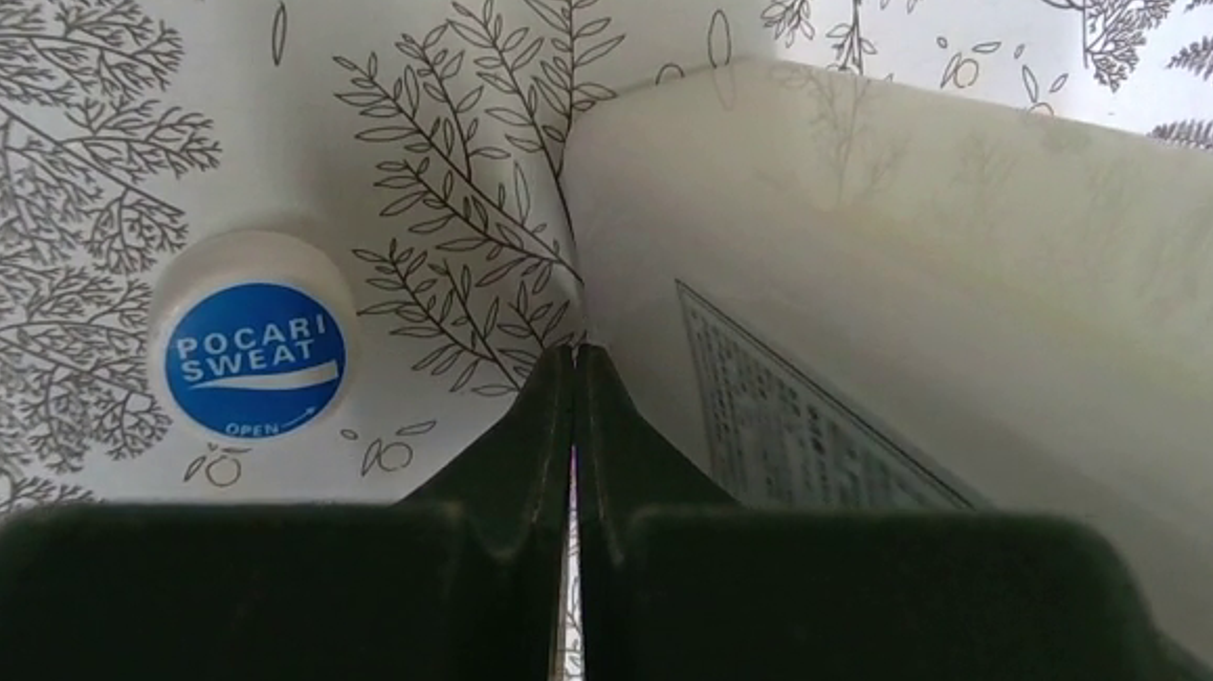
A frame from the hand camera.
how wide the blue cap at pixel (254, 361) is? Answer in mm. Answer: 27 millimeters
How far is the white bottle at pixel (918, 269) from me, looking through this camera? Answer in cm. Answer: 7.5 centimeters
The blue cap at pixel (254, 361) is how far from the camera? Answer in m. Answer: 0.116 meters
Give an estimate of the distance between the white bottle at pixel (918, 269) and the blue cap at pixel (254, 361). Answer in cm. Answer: 8.9 centimeters
